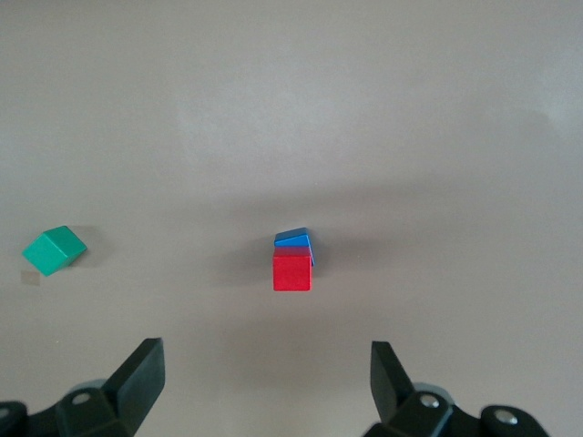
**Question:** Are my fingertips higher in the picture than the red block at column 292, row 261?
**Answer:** no

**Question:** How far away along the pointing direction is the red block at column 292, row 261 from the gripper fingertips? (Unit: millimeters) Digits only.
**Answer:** 292

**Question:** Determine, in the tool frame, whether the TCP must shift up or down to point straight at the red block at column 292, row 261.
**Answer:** down

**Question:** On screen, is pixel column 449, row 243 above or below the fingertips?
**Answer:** above

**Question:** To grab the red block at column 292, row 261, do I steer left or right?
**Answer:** right

